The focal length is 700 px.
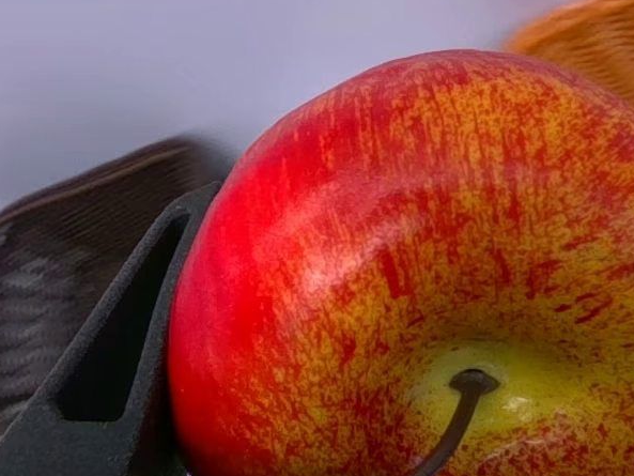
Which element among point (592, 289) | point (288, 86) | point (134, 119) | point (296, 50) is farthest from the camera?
point (134, 119)

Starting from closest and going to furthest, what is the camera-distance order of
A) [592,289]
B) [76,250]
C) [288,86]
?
1. [592,289]
2. [288,86]
3. [76,250]

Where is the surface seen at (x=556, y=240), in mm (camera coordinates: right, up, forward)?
(23, 0, 65)

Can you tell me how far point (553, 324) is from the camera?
6.8cm

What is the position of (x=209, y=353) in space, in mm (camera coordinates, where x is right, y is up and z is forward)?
(-11, -12, 73)

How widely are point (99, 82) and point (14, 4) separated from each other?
0.078 metres

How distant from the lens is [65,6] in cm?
38.4

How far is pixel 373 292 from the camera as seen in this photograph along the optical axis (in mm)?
66

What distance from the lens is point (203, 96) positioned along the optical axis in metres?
0.465

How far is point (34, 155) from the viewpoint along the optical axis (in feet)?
1.830

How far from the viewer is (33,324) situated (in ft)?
2.151

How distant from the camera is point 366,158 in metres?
0.069

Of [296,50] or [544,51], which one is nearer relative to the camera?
[544,51]

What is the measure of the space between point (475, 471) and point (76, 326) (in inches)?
25.55

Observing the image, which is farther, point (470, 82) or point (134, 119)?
point (134, 119)

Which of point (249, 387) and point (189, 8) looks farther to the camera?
point (189, 8)

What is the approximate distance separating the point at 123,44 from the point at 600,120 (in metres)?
0.384

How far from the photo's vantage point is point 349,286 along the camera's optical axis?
6.6 centimetres

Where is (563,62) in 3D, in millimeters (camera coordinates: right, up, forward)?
(138, 98, 376)

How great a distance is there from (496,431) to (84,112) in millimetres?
468

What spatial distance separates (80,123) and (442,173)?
48.0 cm

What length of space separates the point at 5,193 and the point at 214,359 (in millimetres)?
615

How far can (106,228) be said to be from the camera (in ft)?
2.081
